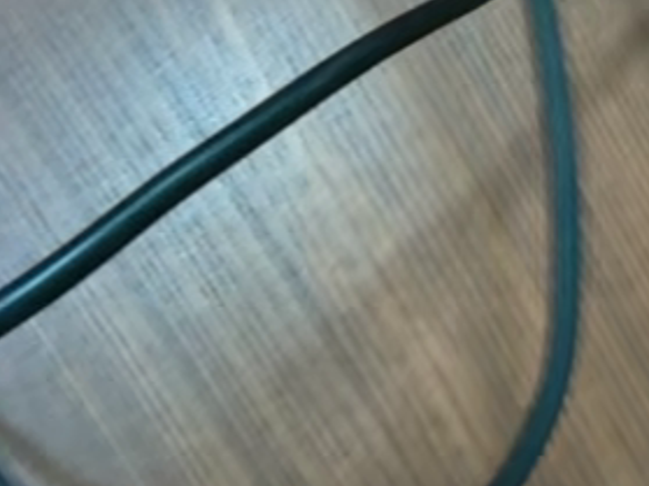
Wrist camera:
- camera-to-point at (219, 252) distance: 16.0 centimetres
- the point at (82, 56) camera depth: 16.6 centimetres
- the point at (438, 438) camera distance: 15.5 centimetres
- depth of the point at (287, 1): 16.8 centimetres
